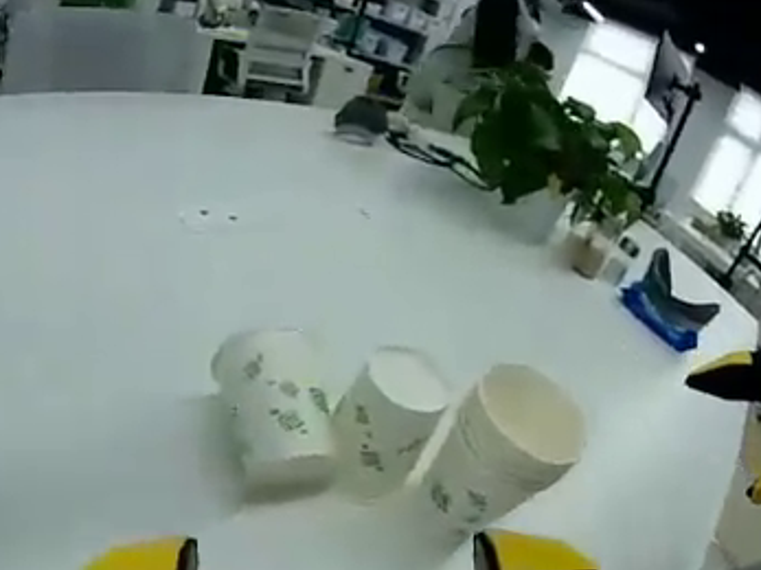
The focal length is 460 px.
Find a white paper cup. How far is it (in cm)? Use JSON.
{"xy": [264, 369], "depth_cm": 26.6}
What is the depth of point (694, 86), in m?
1.50
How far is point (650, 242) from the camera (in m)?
1.30
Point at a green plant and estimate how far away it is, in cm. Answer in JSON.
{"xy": [536, 139], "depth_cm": 66.1}
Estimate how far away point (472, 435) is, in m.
0.23
